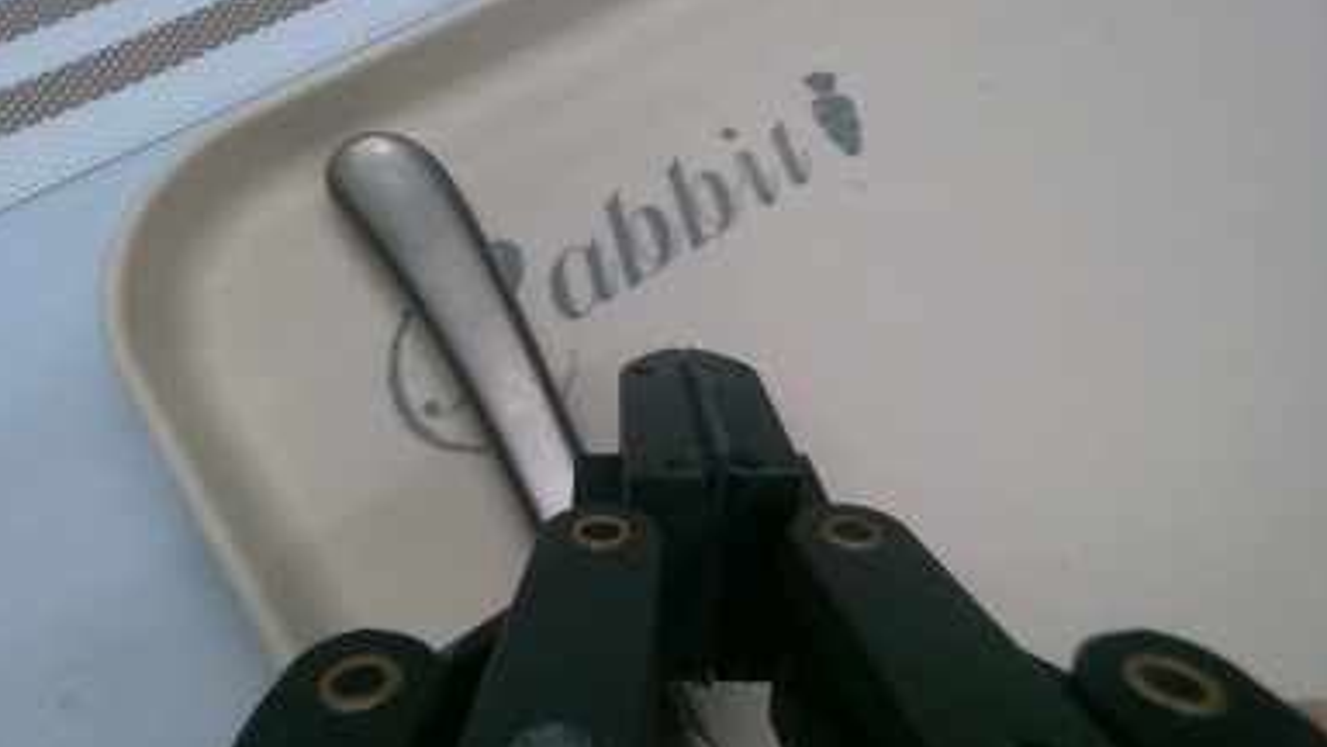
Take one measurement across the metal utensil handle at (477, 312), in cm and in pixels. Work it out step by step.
True size ≈ 1.4 cm
Opposite edges: (435, 338), (509, 293)
Size in pixels = sqrt((509 - 435)^2 + (338 - 293)^2) = 87 px
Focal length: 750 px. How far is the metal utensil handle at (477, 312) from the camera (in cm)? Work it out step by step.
Depth = focal length * true size / size in pixels = 750 * 1.4 / 87 = 12.1 cm
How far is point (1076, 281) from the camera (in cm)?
13.0
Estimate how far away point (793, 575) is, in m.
0.072
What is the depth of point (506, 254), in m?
0.126
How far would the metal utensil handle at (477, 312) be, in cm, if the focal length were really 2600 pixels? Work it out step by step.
Depth = focal length * true size / size in pixels = 2600 * 1.4 / 87 = 41.8 cm
